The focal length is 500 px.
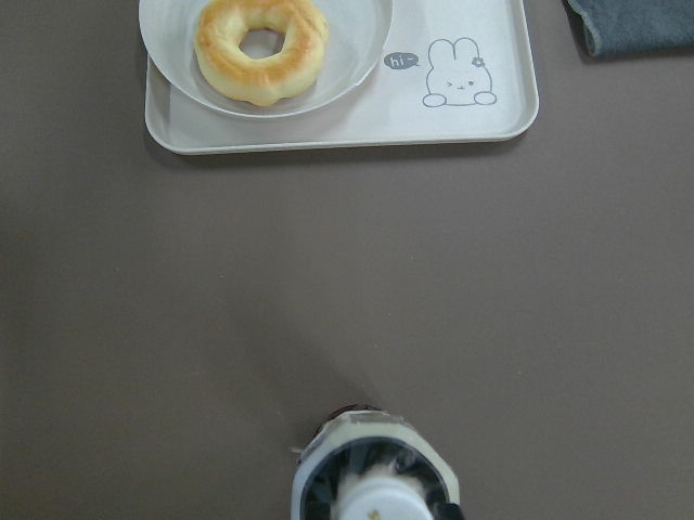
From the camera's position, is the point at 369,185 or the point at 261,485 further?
the point at 369,185

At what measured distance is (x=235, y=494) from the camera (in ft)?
1.094

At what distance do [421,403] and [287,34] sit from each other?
292 millimetres

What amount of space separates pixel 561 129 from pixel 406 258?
16.6 centimetres

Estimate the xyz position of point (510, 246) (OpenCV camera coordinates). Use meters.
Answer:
(0.122, -0.012, 0.378)

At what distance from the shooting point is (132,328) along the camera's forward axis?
359 mm

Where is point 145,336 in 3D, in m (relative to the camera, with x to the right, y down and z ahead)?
(-0.143, 0.052, 0.358)

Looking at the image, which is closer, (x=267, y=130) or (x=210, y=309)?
(x=210, y=309)

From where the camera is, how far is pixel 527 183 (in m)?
0.391

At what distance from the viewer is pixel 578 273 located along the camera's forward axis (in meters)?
0.374

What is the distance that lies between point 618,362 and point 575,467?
80 mm

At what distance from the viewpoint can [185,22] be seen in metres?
0.414

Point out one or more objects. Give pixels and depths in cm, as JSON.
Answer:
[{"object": "cream tray", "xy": [477, 124], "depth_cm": 40.1}]

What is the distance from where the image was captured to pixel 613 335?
0.363 metres

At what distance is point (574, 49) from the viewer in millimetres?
421

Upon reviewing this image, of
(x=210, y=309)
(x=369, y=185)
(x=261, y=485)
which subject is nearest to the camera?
(x=261, y=485)

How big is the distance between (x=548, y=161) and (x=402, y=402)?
0.217 metres

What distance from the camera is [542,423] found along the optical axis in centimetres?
34.8
